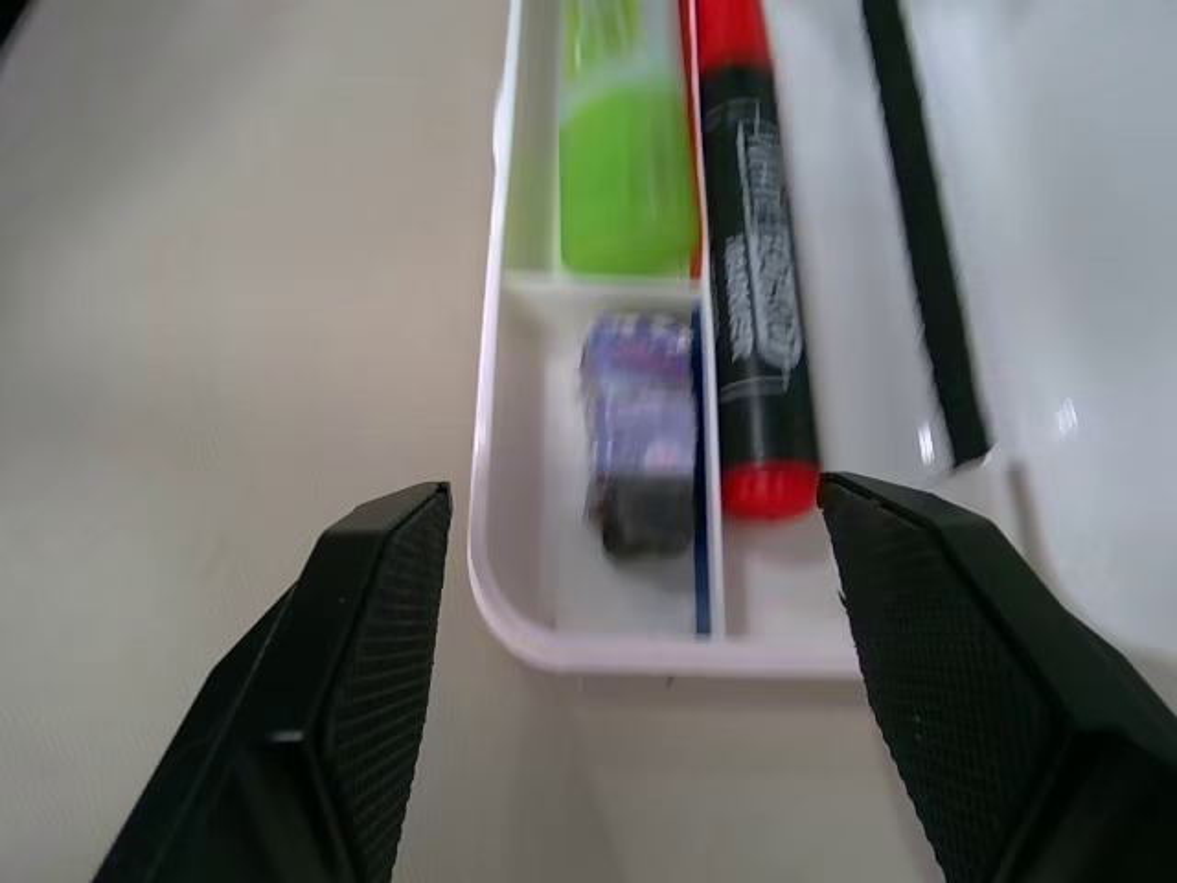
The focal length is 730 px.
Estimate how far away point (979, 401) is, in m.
0.127
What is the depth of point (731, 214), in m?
0.138
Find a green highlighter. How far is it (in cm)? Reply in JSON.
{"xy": [628, 166], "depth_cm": 13.5}
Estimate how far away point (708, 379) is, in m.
0.130
